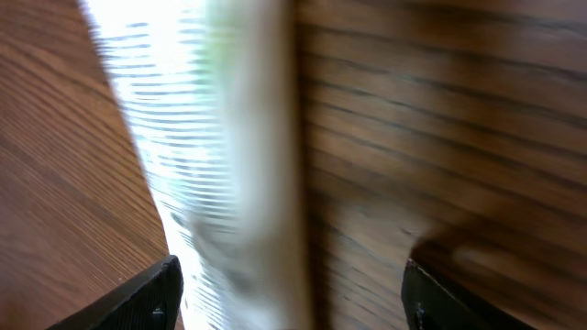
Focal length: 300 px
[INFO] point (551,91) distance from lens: 70 mm
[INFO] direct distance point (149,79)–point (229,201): 55 mm
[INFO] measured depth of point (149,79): 112 mm
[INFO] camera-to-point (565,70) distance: 68 mm
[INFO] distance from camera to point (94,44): 135 mm
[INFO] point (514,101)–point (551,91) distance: 7 mm
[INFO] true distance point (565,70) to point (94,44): 171 mm
